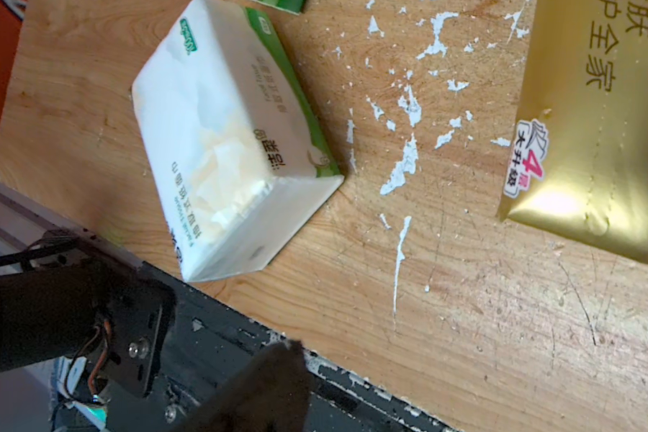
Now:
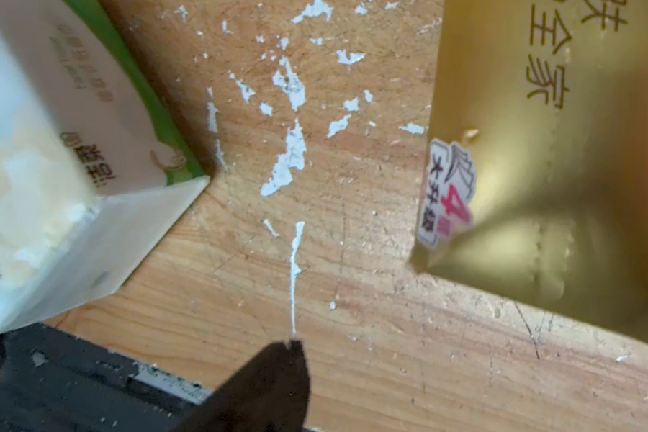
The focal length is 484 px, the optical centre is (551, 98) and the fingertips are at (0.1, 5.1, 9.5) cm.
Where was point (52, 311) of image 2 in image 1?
[223, 272]
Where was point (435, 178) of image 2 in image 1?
[519, 147]
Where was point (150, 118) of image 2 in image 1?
[308, 128]
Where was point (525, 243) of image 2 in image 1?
[580, 191]
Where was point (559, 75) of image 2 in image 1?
[609, 68]
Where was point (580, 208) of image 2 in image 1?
[621, 163]
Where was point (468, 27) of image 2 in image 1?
[546, 39]
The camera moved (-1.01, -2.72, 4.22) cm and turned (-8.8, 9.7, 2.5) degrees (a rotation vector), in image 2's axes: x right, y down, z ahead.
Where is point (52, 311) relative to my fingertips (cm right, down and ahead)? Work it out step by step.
Match in image 1: (223, 272)
Lens distortion: small
Corrected for the turn = (223, 272) rotated by (8.8, -9.7, -2.5) degrees = (115, 227)
Parallax in y = 227 − 311 = -84 px
Pixels from centre = 227 − 98 = 129 px
Depth = (focal length × move down − pixels from centre × move ahead) ÷ parallax = (484 × (-2.72) − 129 × 4.22) ÷ (-84) = (-1316.48 − 544.38) ÷ (-84) = -1860.86 ÷ (-84) = 22.2 cm
Right of the camera ≈ -22.9 cm
Down from the camera ≈ 9.1 cm
Offset = (right, down, depth) − fingertips = (-22.9, 9.1, 22.2) − (0.1, 5.1, 9.5) = (-23.0, 4.0, 12.7) cm
If I closed now, would that point be between the fingertips? no
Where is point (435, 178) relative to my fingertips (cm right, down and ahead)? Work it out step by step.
Match in image 1: (519, 147)
Lens distortion: small
Corrected for the turn = (519, 147) rotated by (8.8, -9.7, -2.5) degrees = (436, 76)
Parallax in y = 76 − 178 = -102 px
Pixels from centre = 76 − 98 = -22 px
Depth = (focal length × move down − pixels from centre × move ahead) ÷ parallax = (484 × (-2.72) − (-22) × 4.22) ÷ (-102) = (-1316.48 − (-92.84)) ÷ (-102) = -1223.64 ÷ (-102) = 12.0 cm
Right of the camera = (x − centre x) × depth ÷ focal length = (435 − 551) × 12.0 ÷ 484 = -2.9 cm
Down from the camera = (y − centre y) × depth ÷ focal length = (178 − 98) × 12.0 ÷ 484 = 2.0 cm
Offset = (right, down, depth) − fingertips = (-2.9, 2.0, 12.0) − (0.1, 5.1, 9.5) = (-3.0, -3.1, 2.5) cm
If I closed now, would that point be between the fingertips? no
